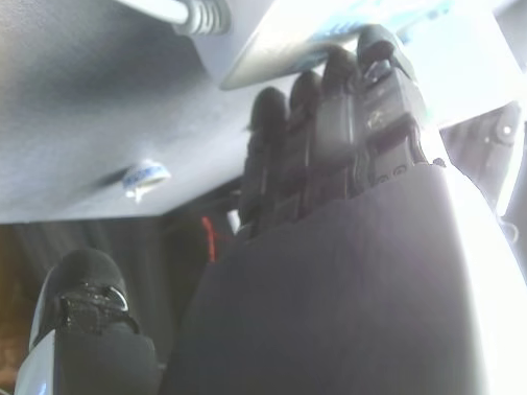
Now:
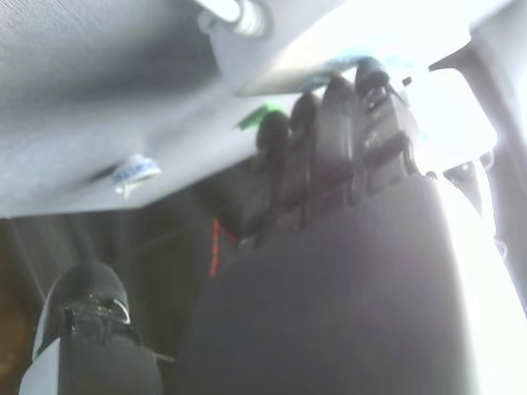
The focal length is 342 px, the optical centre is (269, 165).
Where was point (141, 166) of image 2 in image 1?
[149, 169]
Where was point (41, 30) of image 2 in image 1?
[25, 31]
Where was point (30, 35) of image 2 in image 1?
[15, 35]
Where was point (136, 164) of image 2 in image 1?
[144, 168]
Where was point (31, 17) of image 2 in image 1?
[13, 17]
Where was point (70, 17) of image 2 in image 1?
[51, 16]
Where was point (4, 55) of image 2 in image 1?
out of view
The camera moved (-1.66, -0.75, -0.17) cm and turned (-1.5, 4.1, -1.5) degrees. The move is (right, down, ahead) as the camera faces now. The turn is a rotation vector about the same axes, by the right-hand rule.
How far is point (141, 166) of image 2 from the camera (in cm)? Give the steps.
Same point in image 1: (149, 169)
Lens distortion: small
Without the rotation = (149, 169) rotated by (1.5, -4.1, 1.5) degrees = (121, 156)
Shift in x = 121 - 141 = -20 px
Pixels from centre = 121 - 269 = -148 px
Depth = (focal length * move right - pixels from centre * move ahead) / shift = (342 * (-1.66) - (-148) * (-0.17)) / (-20) = (-567.72 - 25.16) / (-20) = -592.88 / (-20) = 29.6 cm
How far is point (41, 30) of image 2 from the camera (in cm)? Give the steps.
Same point in image 1: (25, 31)
Lens distortion: small
Without the rotation = (25, 31) rotated by (1.5, -4.1, 1.5) degrees = (-13, 5)
Shift in x = -13 - 41 = -54 px
Pixels from centre = -13 - 269 = -282 px
Depth = (focal length * move right - pixels from centre * move ahead) / shift = (342 * (-1.66) - (-282) * (-0.17)) / (-54) = (-567.72 - 47.94) / (-54) = -615.66 / (-54) = 11.4 cm
